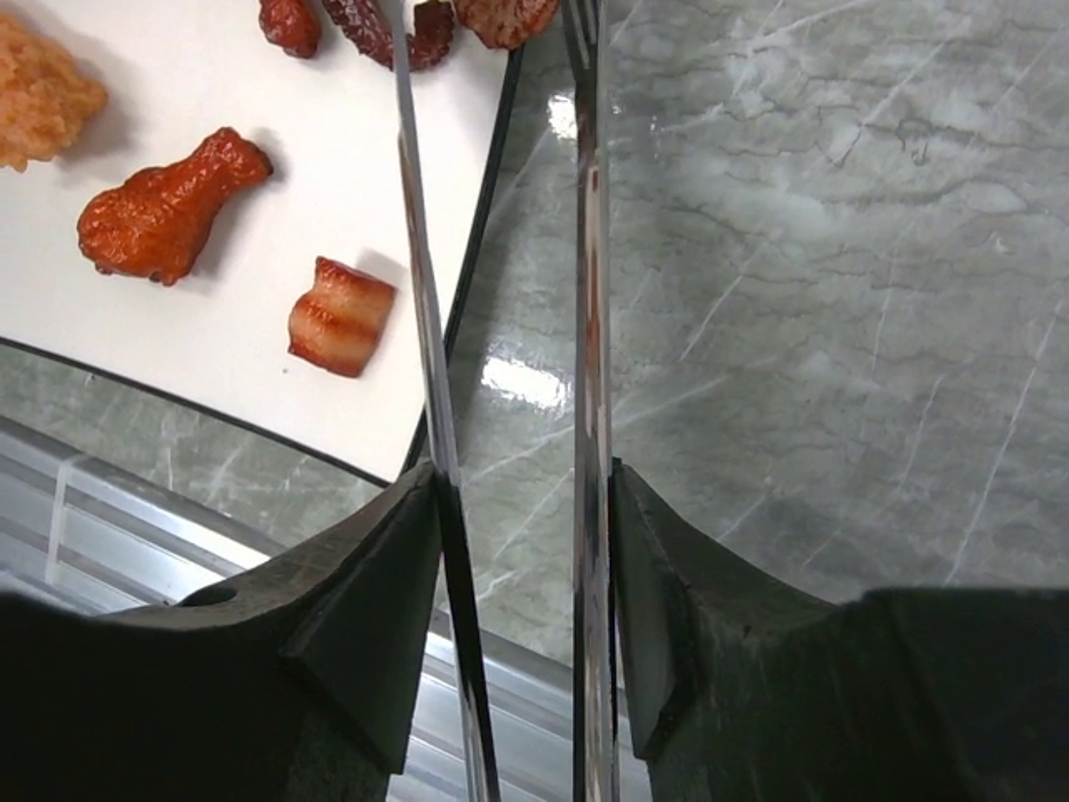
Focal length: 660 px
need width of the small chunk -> About 28 mm.
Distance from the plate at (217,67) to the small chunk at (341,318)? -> About 103 mm.
